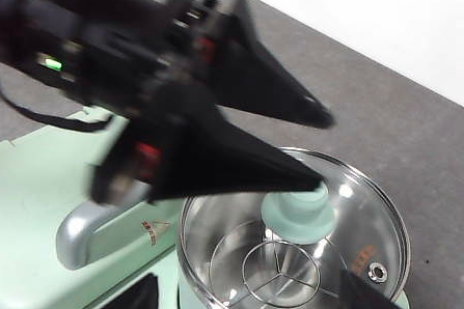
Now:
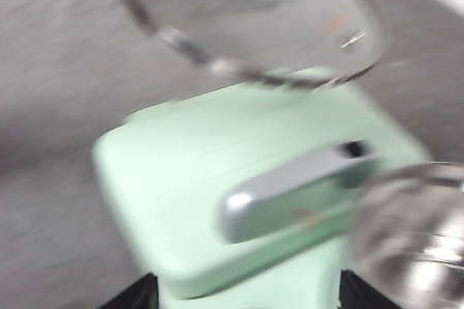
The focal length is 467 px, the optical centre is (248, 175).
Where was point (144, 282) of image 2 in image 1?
on the gripper
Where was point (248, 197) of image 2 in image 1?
[83, 220]
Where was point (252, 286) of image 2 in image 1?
hidden
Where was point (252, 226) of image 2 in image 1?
[98, 246]
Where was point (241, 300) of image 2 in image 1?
out of view
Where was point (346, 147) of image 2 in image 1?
hidden
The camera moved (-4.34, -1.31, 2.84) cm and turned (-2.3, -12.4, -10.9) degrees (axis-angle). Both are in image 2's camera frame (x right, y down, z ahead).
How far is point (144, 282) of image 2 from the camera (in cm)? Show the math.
In image 1: it moves with the camera, so can't triangulate
Estimated depth ≈ 11.3 cm
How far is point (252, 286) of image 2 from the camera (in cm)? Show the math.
In image 1: hidden, so can't triangulate
Estimated depth ≈ 35.1 cm
